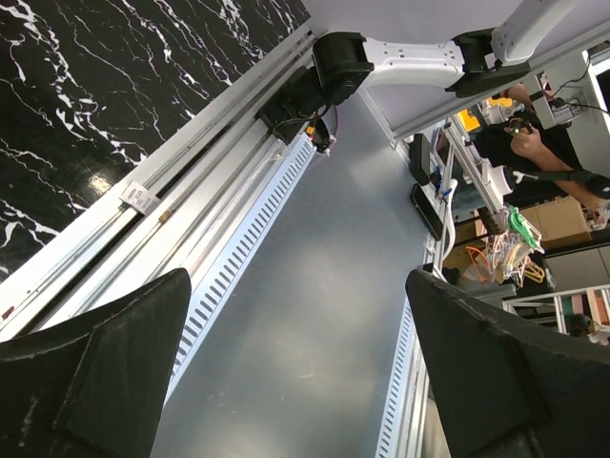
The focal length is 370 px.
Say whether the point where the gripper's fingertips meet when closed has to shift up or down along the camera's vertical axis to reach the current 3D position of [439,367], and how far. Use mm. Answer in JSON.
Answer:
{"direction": "down", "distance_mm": 24}

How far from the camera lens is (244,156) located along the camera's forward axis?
0.522m

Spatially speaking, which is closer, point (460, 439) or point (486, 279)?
point (460, 439)

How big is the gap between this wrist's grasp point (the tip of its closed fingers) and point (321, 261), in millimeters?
431

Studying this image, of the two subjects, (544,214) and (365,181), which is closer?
(365,181)

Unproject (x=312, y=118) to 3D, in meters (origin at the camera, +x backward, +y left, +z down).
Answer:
(-0.646, -0.010, -0.198)

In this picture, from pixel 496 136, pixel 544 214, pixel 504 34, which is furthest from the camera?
pixel 544 214

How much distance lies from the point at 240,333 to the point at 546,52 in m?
0.786

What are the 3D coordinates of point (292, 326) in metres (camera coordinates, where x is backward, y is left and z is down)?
(-0.494, 0.019, 0.125)

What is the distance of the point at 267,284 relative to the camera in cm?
48.3

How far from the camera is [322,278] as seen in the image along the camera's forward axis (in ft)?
1.865

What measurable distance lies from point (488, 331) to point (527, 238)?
3.039 m

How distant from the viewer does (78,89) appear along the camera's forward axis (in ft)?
1.224

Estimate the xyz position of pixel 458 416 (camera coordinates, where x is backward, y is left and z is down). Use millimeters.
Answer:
(-103, -43, 52)

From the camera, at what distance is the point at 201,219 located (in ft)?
1.442

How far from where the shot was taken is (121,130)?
395 millimetres

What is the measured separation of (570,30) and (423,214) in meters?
0.453

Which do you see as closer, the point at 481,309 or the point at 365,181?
the point at 481,309

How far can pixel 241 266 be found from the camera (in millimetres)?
461

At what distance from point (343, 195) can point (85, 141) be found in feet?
1.407

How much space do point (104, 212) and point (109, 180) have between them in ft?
0.112

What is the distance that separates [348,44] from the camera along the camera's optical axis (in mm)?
536

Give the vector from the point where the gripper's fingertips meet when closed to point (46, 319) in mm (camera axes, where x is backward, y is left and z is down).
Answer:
(-151, 211, 52)

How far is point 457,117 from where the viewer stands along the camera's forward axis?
138.9 cm

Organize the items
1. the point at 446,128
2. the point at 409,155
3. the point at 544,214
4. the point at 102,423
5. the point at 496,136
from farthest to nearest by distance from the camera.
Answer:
the point at 544,214 > the point at 496,136 > the point at 446,128 > the point at 409,155 > the point at 102,423

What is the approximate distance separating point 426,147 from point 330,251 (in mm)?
568

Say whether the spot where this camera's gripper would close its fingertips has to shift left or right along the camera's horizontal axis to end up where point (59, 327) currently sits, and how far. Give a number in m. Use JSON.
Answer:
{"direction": "left", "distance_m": 0.057}
